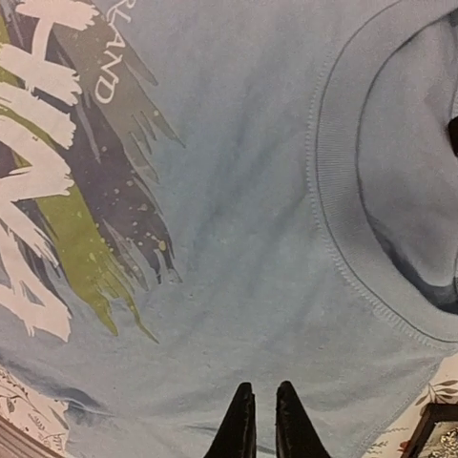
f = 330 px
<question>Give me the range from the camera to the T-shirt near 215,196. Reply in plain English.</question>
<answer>Approximately 15.6 cm.</answer>
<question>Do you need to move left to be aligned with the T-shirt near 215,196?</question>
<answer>yes</answer>
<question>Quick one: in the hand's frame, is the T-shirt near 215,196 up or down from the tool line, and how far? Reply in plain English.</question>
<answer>Shift 3.4 cm up to line up.</answer>
